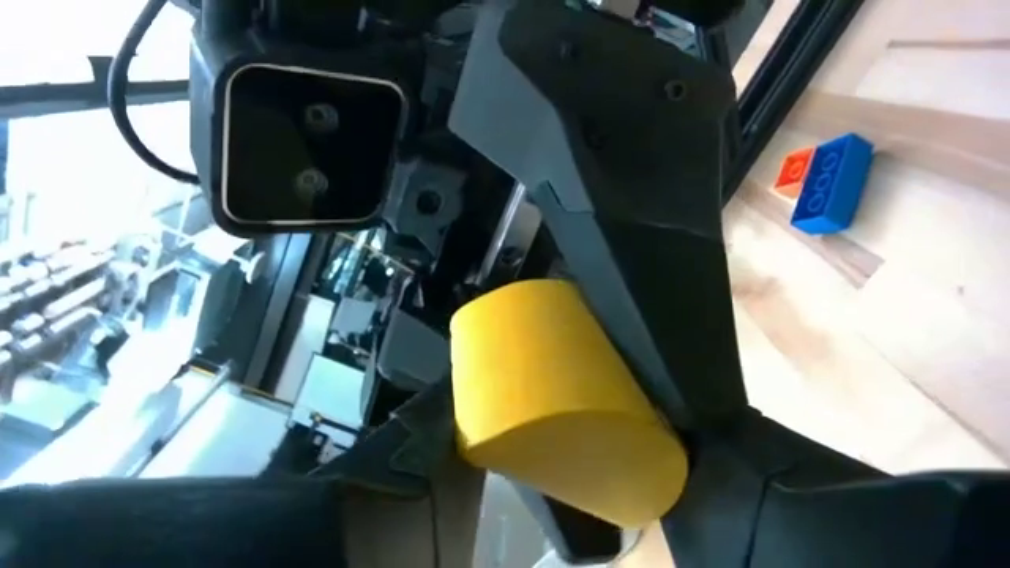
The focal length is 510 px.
distance camera the yellow block
In cm, please. Answer: 6.6 centimeters
What width must the gripper clear to close on the yellow block, in cm? Answer: 2.6 centimeters
Please, the length of the yellow block, in cm? Answer: 4.6 centimeters
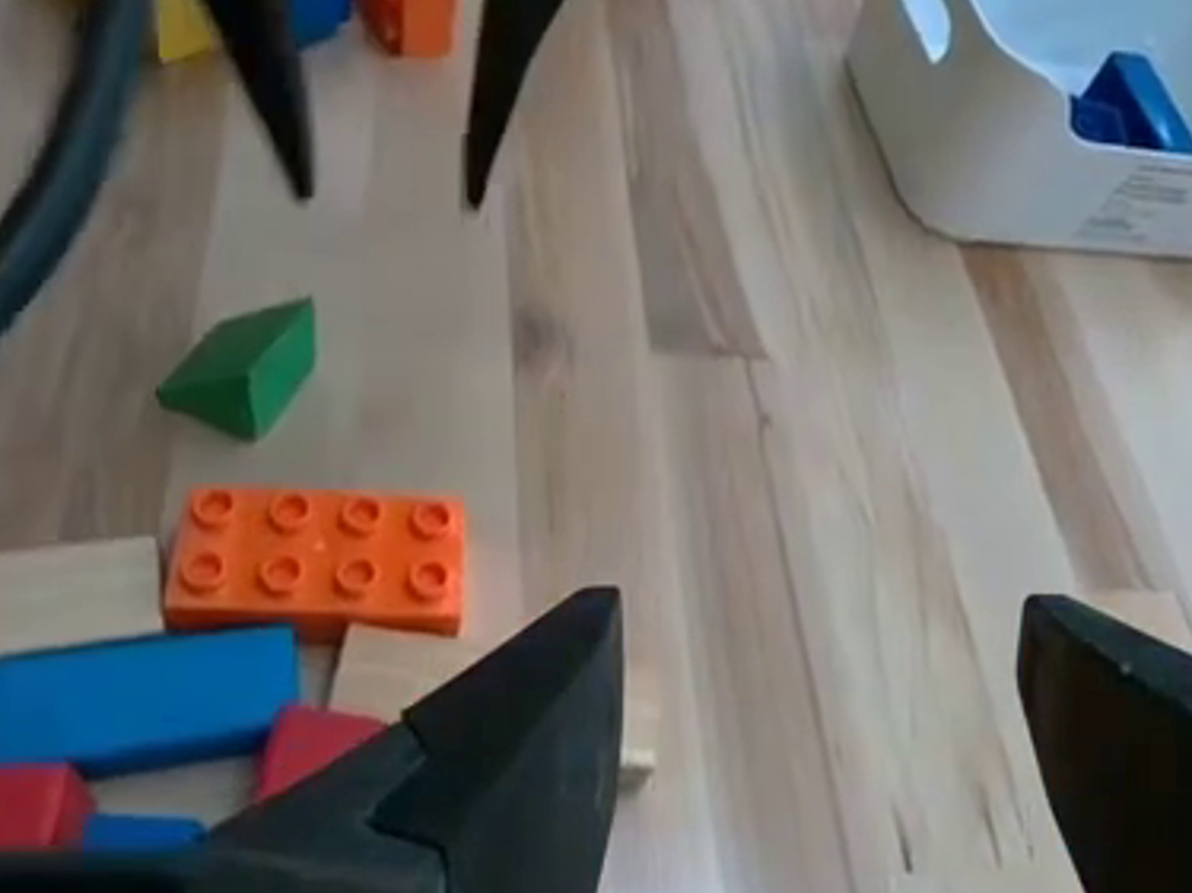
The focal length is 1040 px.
distance camera the orange flat brick
In cm, please. Answer: 23.8 centimeters
What width must the gripper clear to close on the orange flat brick, in cm? Answer: 3.5 centimeters
Please, the length of the orange flat brick, in cm? Answer: 6.4 centimeters
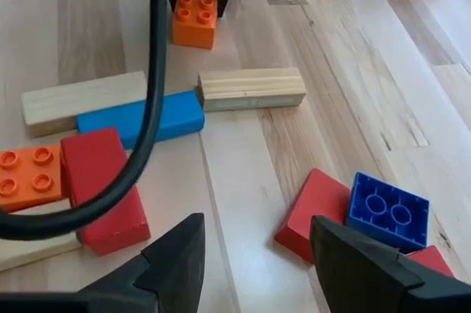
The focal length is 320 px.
distance camera the tan bar
In cm, please. Answer: 22.0 centimeters
What width must the gripper clear to close on the tan bar, in cm? Answer: 2.8 centimeters
Please, the length of the tan bar, in cm? Answer: 7.6 centimeters
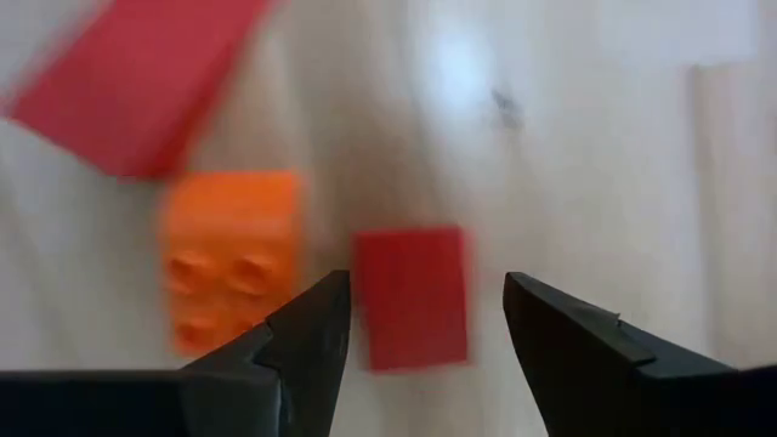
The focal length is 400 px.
distance camera the small red cube
In cm, please. Answer: 10.6 centimeters
What width must the gripper clear to close on the small red cube, in cm? Answer: 3.0 centimeters
